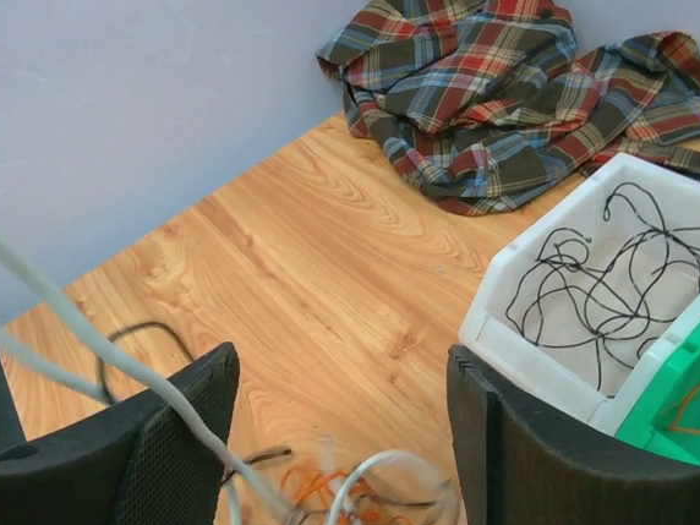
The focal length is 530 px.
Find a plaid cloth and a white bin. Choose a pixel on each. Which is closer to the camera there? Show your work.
Plaid cloth: pixel (490, 113), depth ≈ 53.0 cm
White bin: pixel (532, 306), depth ≈ 40.3 cm
Comparison: 40.3 < 53.0
Closer: white bin
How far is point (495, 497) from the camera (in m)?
0.096
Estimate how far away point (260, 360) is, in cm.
44.0
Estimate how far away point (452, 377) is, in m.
0.138
